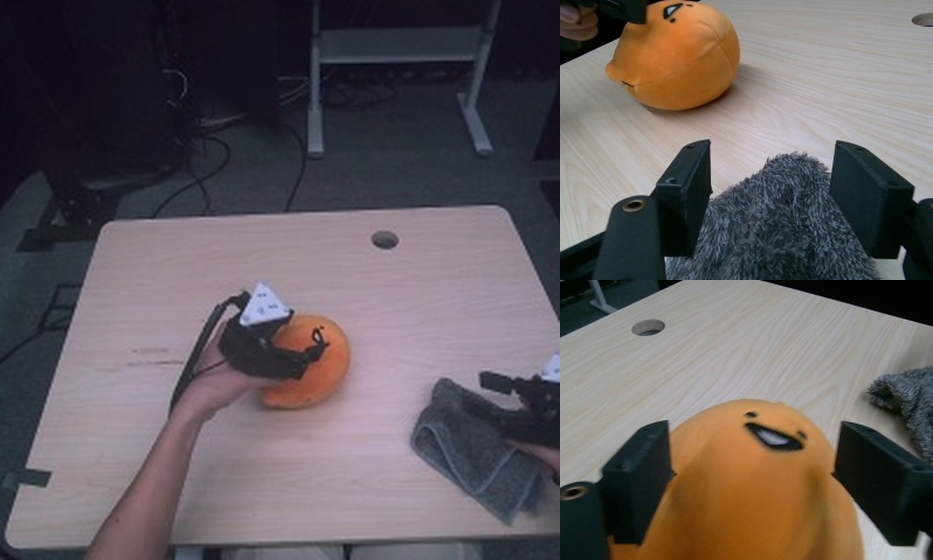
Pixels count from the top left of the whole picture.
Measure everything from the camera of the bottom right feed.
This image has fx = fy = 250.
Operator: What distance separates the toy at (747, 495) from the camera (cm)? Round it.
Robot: approx. 9 cm
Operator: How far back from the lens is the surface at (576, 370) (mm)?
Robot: approx. 298 mm
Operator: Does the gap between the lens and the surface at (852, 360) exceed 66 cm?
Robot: nope
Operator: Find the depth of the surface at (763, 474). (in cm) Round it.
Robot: approx. 9 cm
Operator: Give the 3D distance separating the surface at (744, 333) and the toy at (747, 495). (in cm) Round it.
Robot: approx. 31 cm
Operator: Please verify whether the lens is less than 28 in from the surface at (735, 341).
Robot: yep
